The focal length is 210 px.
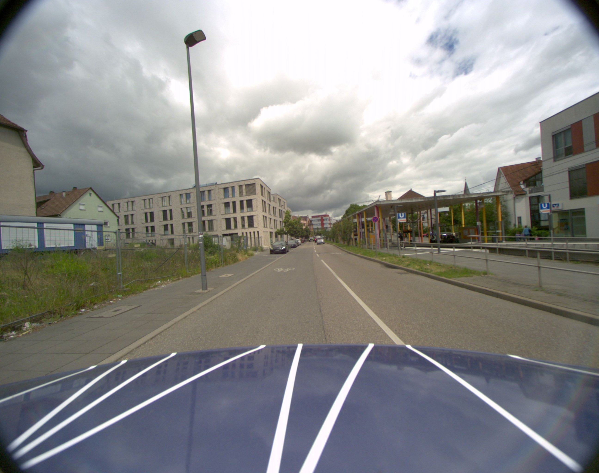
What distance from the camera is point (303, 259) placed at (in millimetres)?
17333

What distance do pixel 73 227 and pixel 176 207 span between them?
35.0m

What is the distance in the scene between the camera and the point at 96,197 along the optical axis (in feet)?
115

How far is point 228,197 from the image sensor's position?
45.3 meters

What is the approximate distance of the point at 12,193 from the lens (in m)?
15.2

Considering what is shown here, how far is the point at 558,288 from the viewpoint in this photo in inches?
215

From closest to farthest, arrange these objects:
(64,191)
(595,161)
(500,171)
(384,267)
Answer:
1. (384,267)
2. (595,161)
3. (64,191)
4. (500,171)

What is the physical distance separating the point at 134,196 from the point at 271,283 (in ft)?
196

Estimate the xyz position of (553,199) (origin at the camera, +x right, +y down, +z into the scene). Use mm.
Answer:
(25727, -3967, 21368)

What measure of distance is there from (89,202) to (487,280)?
161 feet

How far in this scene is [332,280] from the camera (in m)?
8.62

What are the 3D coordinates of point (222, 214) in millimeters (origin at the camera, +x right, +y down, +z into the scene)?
(-16876, -5257, 45494)

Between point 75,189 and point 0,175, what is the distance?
27.5m

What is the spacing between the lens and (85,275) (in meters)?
6.93

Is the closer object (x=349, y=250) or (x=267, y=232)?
(x=349, y=250)

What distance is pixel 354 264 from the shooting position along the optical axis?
13.6m

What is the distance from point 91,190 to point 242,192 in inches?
954

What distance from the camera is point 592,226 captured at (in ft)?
60.7

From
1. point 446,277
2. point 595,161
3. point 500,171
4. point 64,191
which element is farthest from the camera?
point 500,171

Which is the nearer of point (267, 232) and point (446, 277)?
point (446, 277)

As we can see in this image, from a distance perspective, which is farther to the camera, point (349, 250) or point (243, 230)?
point (243, 230)

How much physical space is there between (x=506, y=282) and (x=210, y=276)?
1129 centimetres

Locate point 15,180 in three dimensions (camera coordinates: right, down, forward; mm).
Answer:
(-20889, -4288, 15430)
